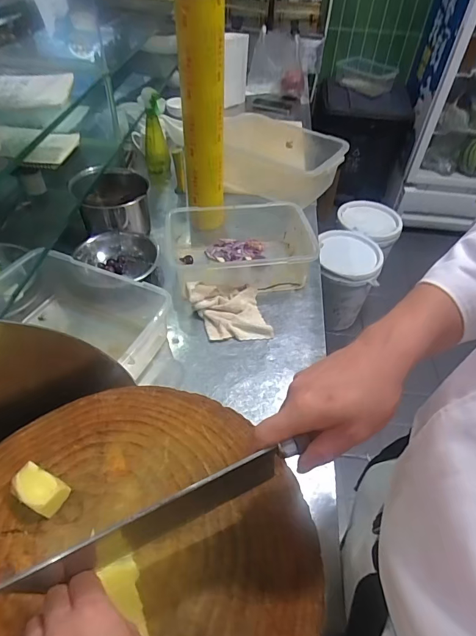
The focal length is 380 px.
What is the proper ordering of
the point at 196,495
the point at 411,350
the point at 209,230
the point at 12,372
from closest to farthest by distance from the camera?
the point at 411,350 → the point at 196,495 → the point at 12,372 → the point at 209,230

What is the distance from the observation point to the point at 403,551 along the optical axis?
273mm

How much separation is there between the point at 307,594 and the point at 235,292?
1.784 ft

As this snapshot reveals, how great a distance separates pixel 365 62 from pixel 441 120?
2.196 feet

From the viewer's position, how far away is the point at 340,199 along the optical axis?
2.441 m

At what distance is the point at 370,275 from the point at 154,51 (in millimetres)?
1143

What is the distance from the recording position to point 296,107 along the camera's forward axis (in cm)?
163.4

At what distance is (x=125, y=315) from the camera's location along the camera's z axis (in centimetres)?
76.6

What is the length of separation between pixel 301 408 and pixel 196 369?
16.08 inches

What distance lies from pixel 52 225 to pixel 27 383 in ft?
2.155

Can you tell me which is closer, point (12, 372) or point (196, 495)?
point (196, 495)

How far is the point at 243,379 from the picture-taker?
2.228ft

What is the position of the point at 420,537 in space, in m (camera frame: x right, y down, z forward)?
(0.126, 0.152, 0.258)

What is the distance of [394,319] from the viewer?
12.97 inches

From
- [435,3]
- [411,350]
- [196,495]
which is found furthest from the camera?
[435,3]

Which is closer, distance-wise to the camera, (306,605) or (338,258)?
(306,605)

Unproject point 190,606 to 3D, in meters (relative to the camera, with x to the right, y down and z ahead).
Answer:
(-0.046, 0.283, 0.367)

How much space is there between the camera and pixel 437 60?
1.807m

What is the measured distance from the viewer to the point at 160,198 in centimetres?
104.4

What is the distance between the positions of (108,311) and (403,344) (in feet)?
2.031

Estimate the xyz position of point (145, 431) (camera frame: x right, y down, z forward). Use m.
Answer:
(-0.118, 0.145, 0.483)

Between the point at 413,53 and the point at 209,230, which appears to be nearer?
the point at 209,230

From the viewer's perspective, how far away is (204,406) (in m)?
0.508
